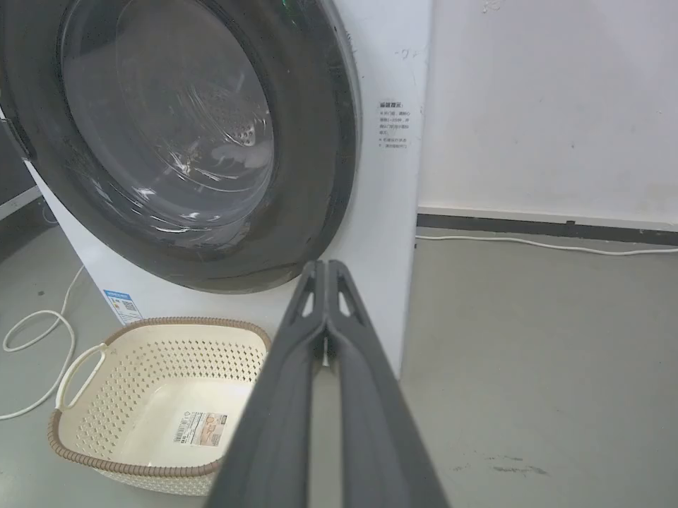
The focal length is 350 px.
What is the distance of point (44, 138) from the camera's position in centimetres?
44.6

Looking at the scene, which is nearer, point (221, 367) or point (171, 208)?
point (171, 208)

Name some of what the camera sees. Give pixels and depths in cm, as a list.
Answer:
- door [313, 141]: 34.1 cm

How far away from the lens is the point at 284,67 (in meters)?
0.315

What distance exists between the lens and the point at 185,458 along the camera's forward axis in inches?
21.48

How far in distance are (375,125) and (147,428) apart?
0.626m

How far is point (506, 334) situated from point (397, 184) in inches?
19.78

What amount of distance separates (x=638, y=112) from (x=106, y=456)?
48.33 inches

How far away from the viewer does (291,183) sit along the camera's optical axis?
1.240 ft

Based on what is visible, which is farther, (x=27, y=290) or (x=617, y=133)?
(x=27, y=290)

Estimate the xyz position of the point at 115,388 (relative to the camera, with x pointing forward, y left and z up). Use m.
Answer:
(0.568, 0.387, -0.233)

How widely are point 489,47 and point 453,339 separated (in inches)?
24.79

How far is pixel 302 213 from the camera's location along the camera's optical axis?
0.391 meters

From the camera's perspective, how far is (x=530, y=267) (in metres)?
0.889

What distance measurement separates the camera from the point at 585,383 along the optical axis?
636mm

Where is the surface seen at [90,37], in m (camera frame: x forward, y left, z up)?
(0.386, 0.301, 0.264)

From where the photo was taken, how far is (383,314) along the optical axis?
1.719ft

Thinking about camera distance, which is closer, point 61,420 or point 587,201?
point 61,420
